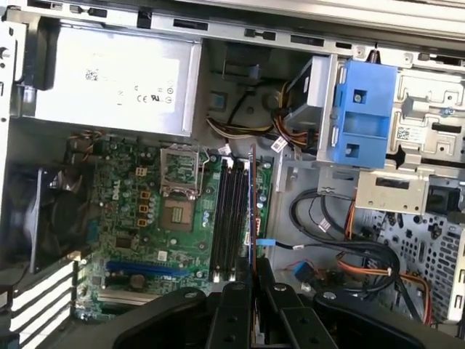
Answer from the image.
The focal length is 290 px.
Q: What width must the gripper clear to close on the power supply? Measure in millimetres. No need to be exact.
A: 75 mm
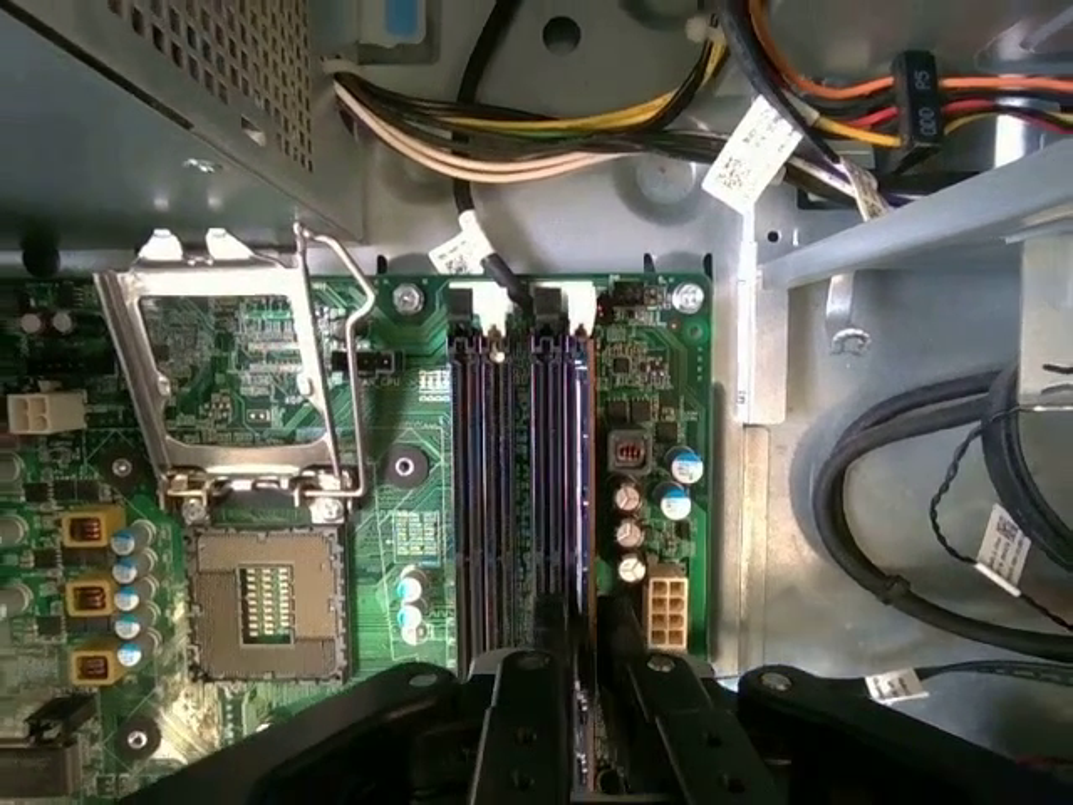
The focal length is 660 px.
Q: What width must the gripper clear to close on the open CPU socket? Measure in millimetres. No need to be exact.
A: 40 mm
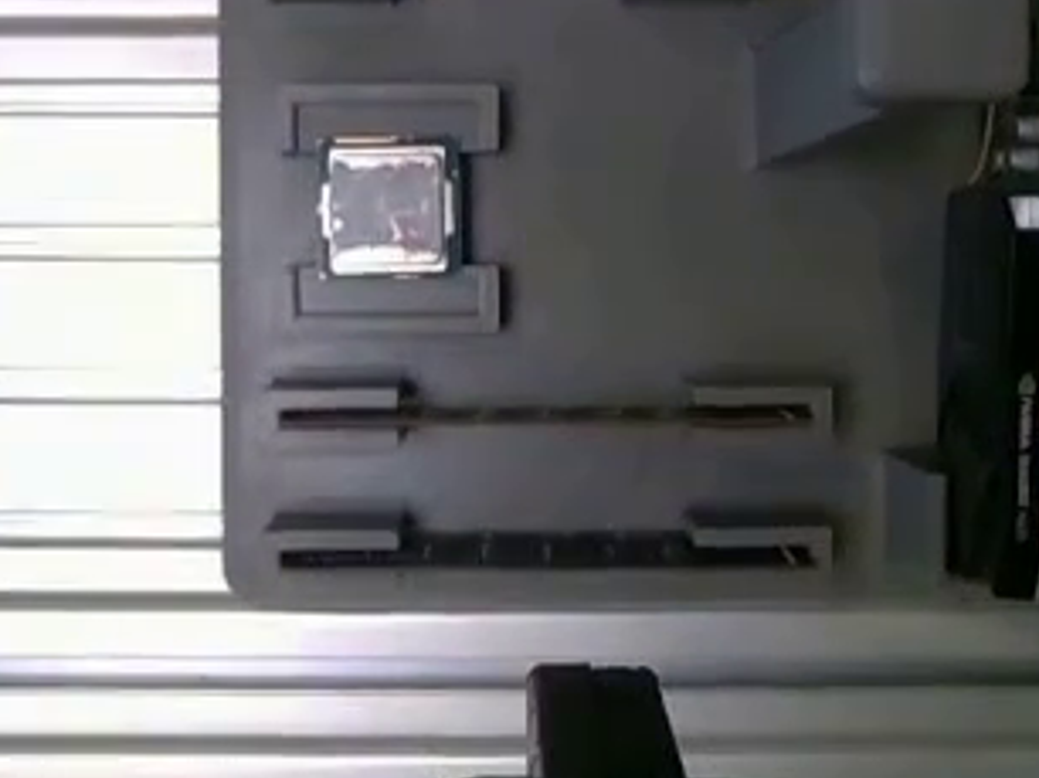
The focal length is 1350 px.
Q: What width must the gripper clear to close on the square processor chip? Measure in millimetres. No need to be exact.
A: 35 mm
